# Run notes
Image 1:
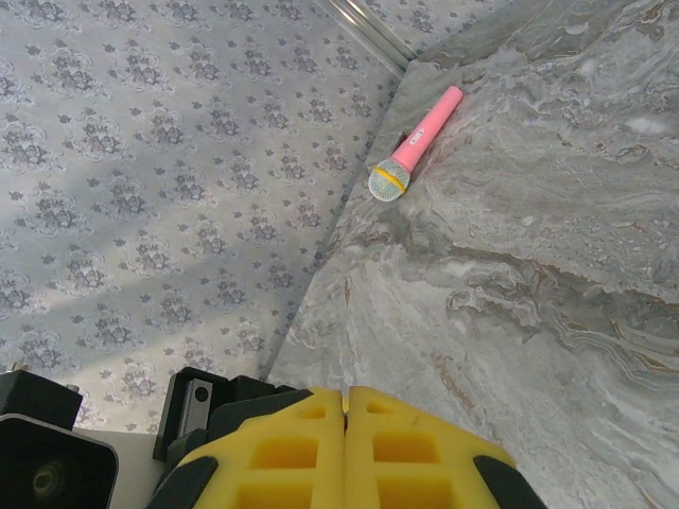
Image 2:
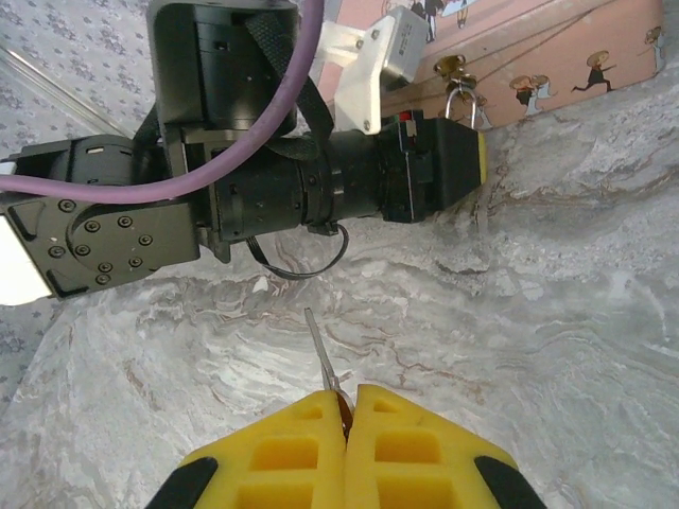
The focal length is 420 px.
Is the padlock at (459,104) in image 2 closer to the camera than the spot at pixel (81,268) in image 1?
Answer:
Yep
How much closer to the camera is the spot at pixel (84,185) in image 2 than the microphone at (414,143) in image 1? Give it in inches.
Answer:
14.8
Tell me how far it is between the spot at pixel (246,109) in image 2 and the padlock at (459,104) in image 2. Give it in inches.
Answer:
7.0
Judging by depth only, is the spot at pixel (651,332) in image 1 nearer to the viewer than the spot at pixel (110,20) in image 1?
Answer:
Yep
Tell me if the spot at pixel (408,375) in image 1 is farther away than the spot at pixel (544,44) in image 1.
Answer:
Nope
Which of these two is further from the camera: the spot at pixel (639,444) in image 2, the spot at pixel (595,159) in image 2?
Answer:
spot at pixel (595,159) in image 2
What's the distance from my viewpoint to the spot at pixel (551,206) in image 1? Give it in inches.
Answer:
14.5
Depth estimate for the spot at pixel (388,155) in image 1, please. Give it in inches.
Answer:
25.9
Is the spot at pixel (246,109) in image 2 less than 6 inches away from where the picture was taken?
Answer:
Nope
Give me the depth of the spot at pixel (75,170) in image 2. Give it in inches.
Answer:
7.7
